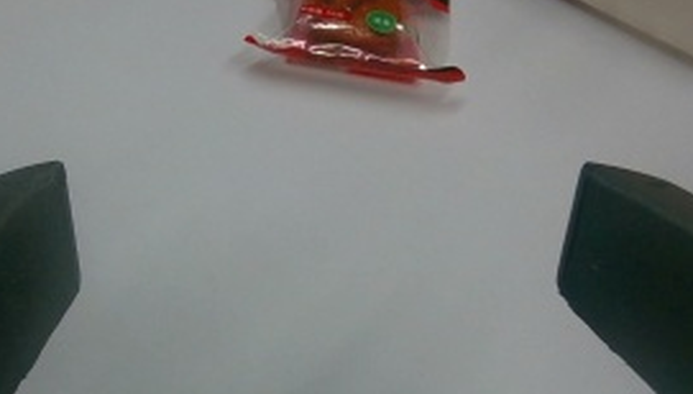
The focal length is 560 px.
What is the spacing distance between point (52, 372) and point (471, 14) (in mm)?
323

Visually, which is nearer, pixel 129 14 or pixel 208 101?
pixel 208 101

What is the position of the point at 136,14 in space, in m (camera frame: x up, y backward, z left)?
(0.107, -0.314, 0.123)

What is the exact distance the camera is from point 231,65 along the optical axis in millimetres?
299

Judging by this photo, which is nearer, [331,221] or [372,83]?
[331,221]

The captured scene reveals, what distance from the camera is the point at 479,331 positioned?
8.74 inches

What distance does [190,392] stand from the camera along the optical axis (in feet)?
0.60

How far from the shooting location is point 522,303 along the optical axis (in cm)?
23.5

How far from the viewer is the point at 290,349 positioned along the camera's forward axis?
7.89 inches

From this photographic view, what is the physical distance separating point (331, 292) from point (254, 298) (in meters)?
0.03

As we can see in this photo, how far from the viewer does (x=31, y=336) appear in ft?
0.24

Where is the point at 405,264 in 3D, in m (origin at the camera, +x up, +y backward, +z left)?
(-0.028, -0.236, -0.024)

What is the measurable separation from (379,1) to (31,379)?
0.857ft

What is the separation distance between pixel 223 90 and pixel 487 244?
0.15 metres

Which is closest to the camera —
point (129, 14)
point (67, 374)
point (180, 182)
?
point (67, 374)

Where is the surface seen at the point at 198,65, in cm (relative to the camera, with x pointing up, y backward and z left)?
(7.1, -29.4, 8.1)

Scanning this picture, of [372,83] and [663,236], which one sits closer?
[663,236]

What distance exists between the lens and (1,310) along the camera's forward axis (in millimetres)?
66

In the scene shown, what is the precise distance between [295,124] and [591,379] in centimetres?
16.9

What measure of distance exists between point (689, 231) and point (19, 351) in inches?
3.33

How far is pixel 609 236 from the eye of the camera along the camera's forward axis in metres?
0.08

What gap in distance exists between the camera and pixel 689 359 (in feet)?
0.24

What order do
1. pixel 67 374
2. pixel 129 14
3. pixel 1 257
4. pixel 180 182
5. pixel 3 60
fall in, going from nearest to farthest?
pixel 1 257 < pixel 67 374 < pixel 180 182 < pixel 3 60 < pixel 129 14
